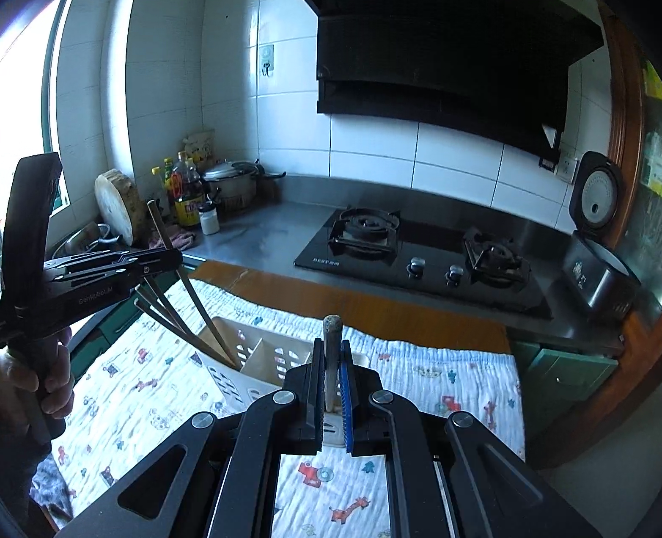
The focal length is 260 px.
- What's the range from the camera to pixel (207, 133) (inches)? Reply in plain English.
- Measured from the camera, pixel (207, 133) is 40.0 in away.
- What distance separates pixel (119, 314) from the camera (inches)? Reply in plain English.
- The camera sees pixel (119, 314) at a depth of 22.7 in.
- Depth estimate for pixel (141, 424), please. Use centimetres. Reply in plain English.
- The z-distance from the camera to pixel (141, 424) is 27.3 cm.
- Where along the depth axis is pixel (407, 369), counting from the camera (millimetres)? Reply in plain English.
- In this image, the depth of pixel (407, 369) is roughly 401 mm.
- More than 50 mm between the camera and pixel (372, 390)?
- Yes
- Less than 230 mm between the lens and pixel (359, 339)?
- No
